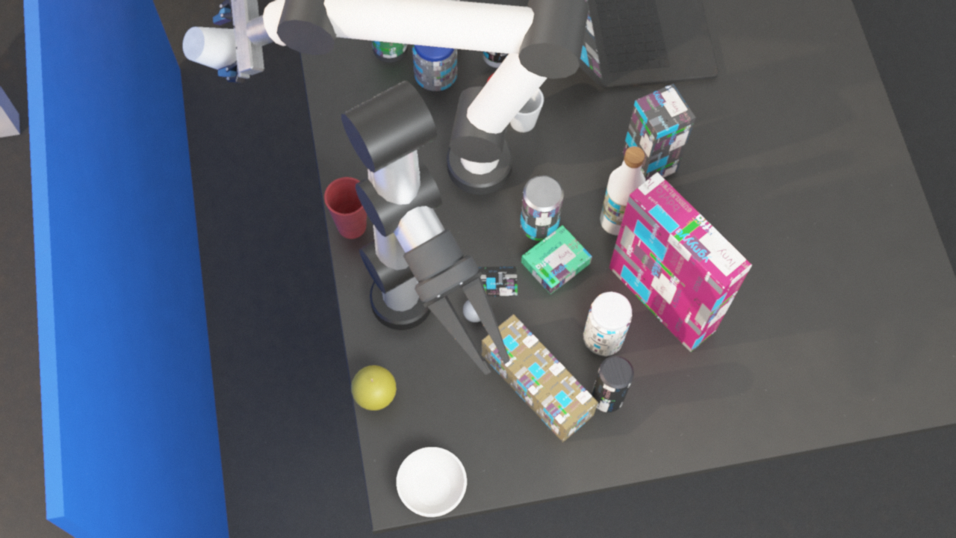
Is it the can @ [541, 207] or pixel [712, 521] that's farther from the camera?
Pixel [712, 521]
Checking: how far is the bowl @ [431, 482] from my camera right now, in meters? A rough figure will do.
1.9 meters
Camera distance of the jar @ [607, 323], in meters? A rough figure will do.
1.9 meters
